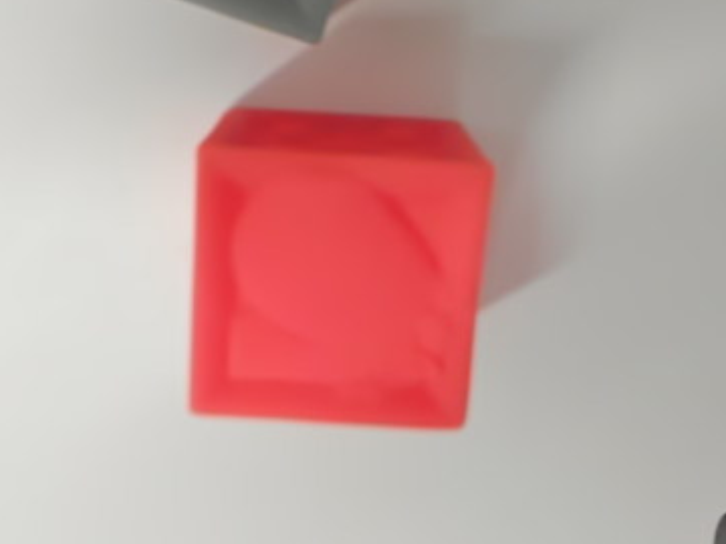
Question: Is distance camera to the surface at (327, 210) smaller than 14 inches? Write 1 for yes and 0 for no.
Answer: 1

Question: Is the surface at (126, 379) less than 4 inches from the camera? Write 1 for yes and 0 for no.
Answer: 0

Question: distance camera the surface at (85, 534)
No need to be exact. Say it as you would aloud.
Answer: ten inches

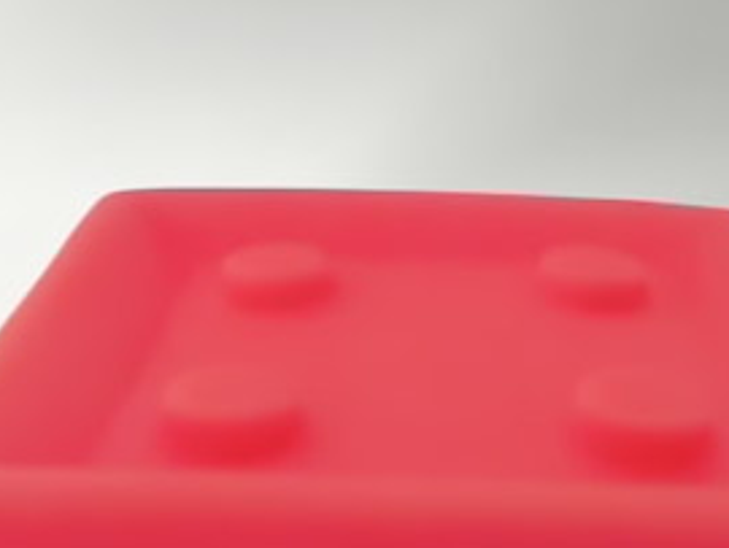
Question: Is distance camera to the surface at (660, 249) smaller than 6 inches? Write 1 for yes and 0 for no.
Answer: 1

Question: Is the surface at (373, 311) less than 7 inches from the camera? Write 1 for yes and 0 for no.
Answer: 1

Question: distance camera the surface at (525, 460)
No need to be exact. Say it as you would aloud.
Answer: three inches

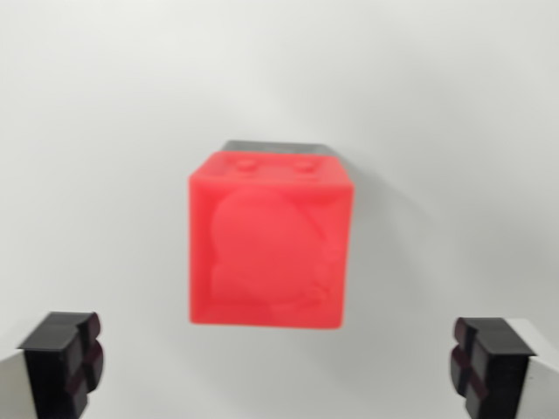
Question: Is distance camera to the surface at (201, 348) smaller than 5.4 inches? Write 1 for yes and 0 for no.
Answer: 0

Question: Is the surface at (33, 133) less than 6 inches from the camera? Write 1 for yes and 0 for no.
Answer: 0

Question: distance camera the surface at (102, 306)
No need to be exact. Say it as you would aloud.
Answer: eleven inches

